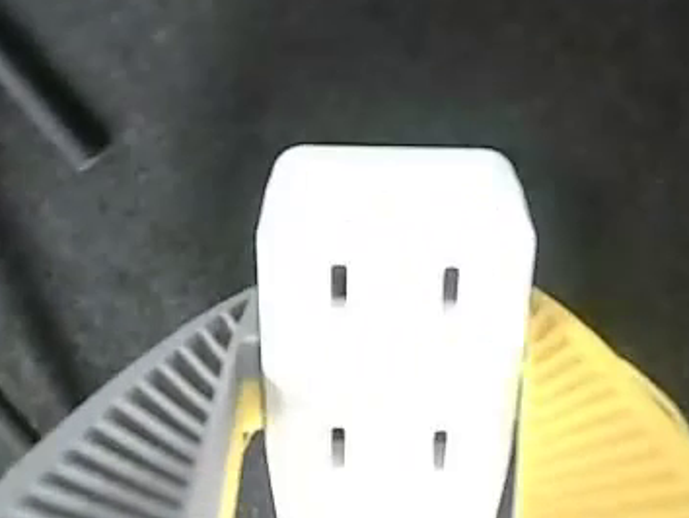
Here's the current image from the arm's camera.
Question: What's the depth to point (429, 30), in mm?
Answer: 104

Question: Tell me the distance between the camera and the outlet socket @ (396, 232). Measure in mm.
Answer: 95

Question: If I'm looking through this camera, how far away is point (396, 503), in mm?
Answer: 114

